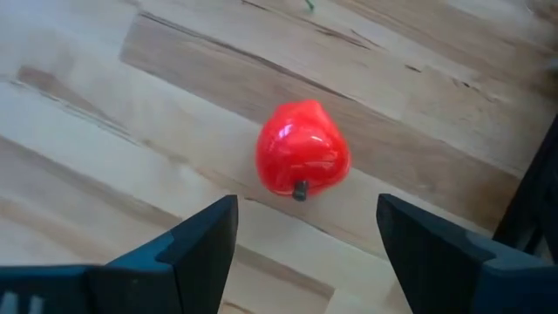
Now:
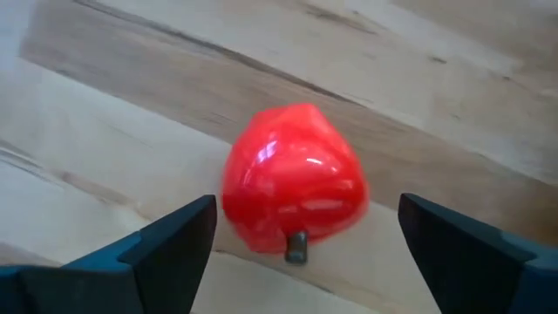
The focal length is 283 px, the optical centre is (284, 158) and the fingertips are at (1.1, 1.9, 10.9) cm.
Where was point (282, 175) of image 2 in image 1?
[294, 146]
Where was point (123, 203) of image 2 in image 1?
[185, 162]
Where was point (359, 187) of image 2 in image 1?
[342, 157]
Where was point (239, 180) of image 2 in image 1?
[267, 147]
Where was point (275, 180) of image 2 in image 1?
[289, 148]
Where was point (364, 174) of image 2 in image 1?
[351, 149]
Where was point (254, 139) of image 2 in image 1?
[277, 122]
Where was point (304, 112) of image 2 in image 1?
[311, 106]
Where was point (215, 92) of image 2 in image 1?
[252, 88]
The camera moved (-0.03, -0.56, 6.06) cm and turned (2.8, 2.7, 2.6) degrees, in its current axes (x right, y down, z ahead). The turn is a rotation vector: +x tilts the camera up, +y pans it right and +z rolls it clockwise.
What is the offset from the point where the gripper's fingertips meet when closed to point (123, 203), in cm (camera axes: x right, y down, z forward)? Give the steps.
In image 1: (185, 162)
Lens distortion: small
With the camera's turn undone = (185, 162) rotated by (-2.8, -2.7, -2.6) degrees = (170, 181)
Shift in x = 170 - 123 = 47 px
Pixels from centre = 170 - 284 = -114 px
Depth = (focal length * move right - pixels from centre * move ahead) / shift = (283 * (-0.03) - (-114) * 6.06) / 47 = (-8.49 - (-690.84)) / 47 = 682.35 / 47 = 14.5 cm
Right of the camera = (x - centre x) * depth / focal length = (123 - 284) * 14.5 / 283 = -8.2 cm
Down from the camera = (y - centre y) * depth / focal length = (203 - 158) * 14.5 / 283 = 2.3 cm
From the fingertips = (right, down, depth) - fingertips = (-8.2, 2.3, 14.5) - (1.1, 1.9, 10.9) = (-9.3, 0.4, 3.6) cm
Between the fingers? no
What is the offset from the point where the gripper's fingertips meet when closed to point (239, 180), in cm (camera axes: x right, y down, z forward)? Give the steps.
In image 1: (267, 147)
Lens distortion: small
With the camera's turn undone = (267, 147) rotated by (-2.8, -2.7, -2.6) degrees = (253, 162)
Shift in y = 162 - 180 = -18 px
Pixels from centre = 162 - 158 = 4 px
Depth = (focal length * move down - pixels from centre * move ahead) / shift = (283 * (-0.56) - 4 * 6.06) / (-18) = (-158.48 - 24.24) / (-18) = -182.72 / (-18) = 10.2 cm
Right of the camera = (x - centre x) * depth / focal length = (239 - 284) * 10.2 / 283 = -1.6 cm
Down from the camera = (y - centre y) * depth / focal length = (180 - 158) * 10.2 / 283 = 0.8 cm
From the fingertips = (right, down, depth) - fingertips = (-1.6, 0.8, 10.2) - (1.1, 1.9, 10.9) = (-2.7, -1.1, -0.7) cm
Between the fingers? maybe
